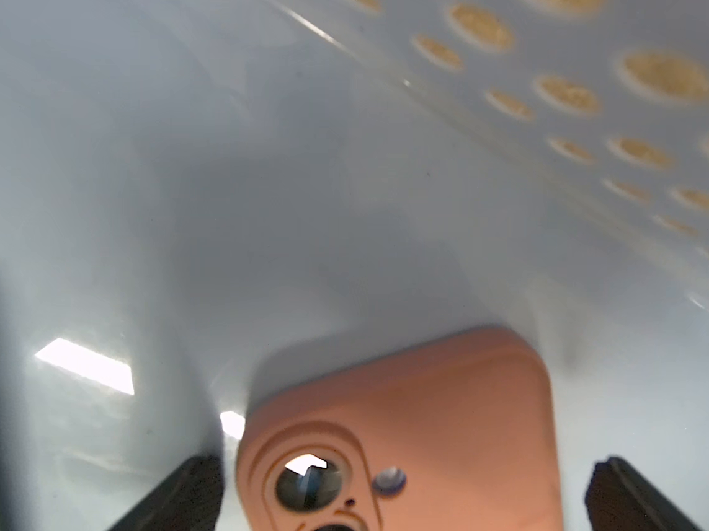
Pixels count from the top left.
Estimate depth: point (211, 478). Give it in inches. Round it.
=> 4 in
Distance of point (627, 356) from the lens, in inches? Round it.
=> 4 in
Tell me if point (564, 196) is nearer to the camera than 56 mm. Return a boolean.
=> False
